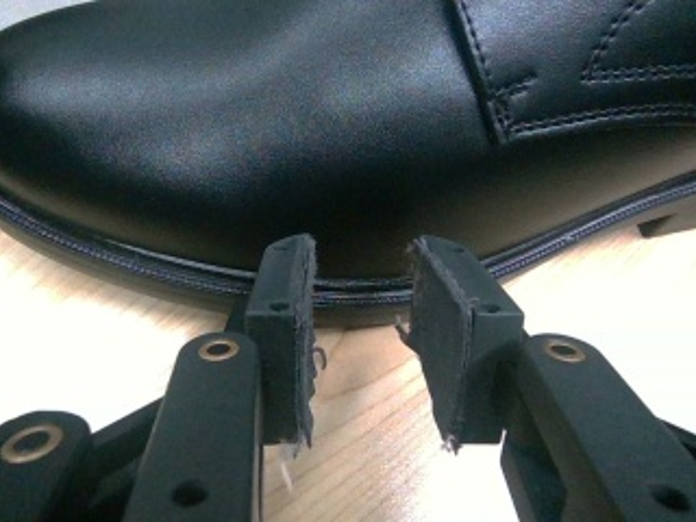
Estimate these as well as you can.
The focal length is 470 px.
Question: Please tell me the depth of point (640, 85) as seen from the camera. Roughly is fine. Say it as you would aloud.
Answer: One hundred millimetres

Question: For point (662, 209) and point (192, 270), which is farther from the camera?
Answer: Point (662, 209)

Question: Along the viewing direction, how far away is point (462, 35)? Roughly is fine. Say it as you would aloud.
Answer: Ninety-six millimetres

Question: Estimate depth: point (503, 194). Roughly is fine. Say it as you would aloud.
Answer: One hundred twelve millimetres

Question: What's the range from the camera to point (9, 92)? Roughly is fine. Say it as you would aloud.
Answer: One hundred four millimetres

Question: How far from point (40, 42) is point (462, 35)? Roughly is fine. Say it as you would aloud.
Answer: Ninety-seven millimetres

